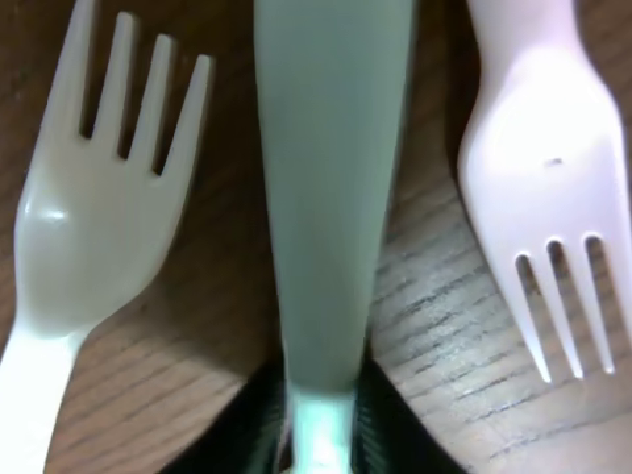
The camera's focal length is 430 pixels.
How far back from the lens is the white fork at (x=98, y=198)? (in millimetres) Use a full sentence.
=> In this image, the depth of the white fork at (x=98, y=198) is roughly 77 millimeters.
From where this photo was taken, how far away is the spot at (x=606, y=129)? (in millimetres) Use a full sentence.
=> The spot at (x=606, y=129) sits 70 millimeters from the camera.
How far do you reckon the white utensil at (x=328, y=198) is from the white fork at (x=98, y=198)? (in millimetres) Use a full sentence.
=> The vector from the white utensil at (x=328, y=198) to the white fork at (x=98, y=198) has a length of 42 millimeters.
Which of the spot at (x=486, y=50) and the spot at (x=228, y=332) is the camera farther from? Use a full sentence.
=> Comparing the spot at (x=486, y=50) with the spot at (x=228, y=332), the object at greater depth is the spot at (x=228, y=332).
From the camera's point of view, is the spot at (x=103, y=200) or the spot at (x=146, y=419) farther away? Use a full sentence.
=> When the spot at (x=146, y=419) and the spot at (x=103, y=200) are compared by camera distance, the farther is the spot at (x=146, y=419).
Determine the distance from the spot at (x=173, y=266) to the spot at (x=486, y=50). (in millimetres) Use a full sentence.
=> The direct distance between the spot at (x=173, y=266) and the spot at (x=486, y=50) works out to 67 millimeters.
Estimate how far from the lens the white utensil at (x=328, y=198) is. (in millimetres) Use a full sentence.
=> From where the picture was taken, the white utensil at (x=328, y=198) is about 75 millimeters away.
